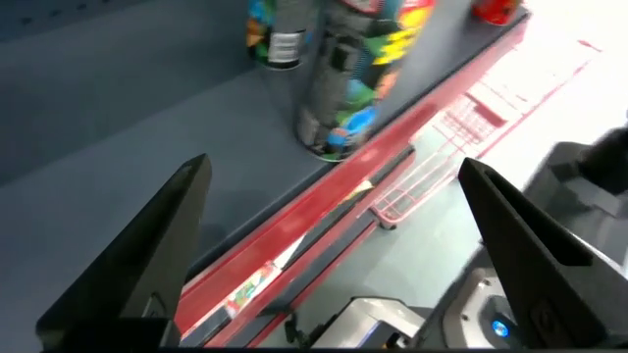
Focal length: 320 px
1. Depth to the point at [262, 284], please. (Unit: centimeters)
62.7
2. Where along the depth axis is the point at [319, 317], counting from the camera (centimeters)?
111.8
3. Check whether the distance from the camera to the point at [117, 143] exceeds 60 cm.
no
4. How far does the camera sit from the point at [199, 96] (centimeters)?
31.2
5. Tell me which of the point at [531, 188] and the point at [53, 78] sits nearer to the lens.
point at [53, 78]
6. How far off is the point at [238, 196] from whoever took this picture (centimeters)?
26.6
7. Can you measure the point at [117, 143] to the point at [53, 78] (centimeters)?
9.6
